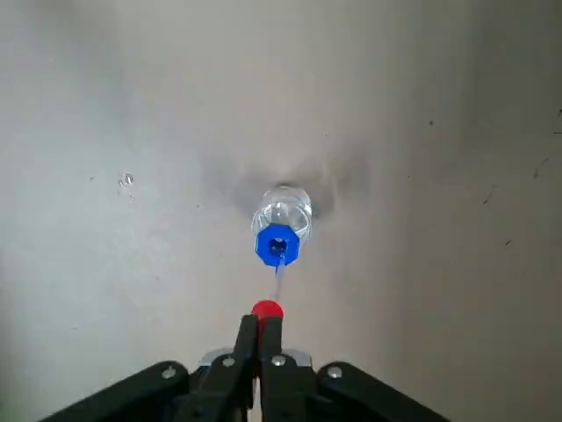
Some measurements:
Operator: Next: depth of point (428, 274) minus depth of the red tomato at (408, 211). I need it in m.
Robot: Not in the image
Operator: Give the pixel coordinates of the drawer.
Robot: Drawer not found
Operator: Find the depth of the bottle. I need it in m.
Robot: 0.268 metres
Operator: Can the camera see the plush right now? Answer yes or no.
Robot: No
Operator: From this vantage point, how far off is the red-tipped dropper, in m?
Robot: 0.153 metres
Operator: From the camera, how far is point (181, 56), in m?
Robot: 0.330 metres
